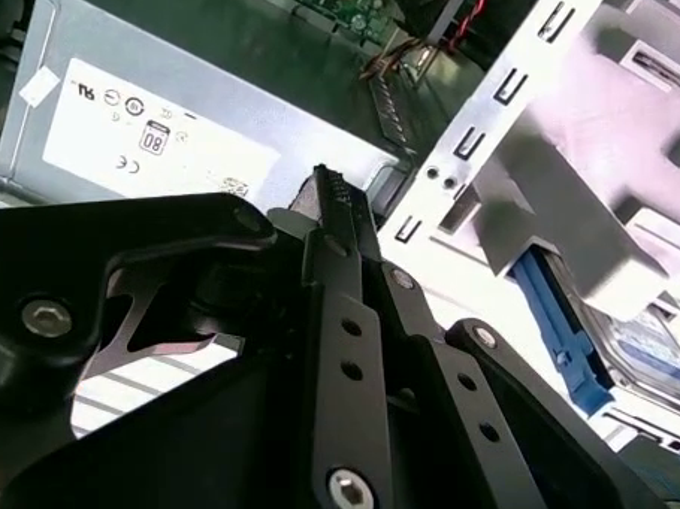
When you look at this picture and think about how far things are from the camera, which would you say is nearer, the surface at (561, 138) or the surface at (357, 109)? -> surface at (357, 109)
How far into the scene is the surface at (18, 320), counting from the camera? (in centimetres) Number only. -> 6.8
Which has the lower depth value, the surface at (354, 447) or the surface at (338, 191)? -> surface at (354, 447)
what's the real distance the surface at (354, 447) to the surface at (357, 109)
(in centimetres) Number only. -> 18.6
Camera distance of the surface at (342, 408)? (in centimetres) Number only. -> 7.6
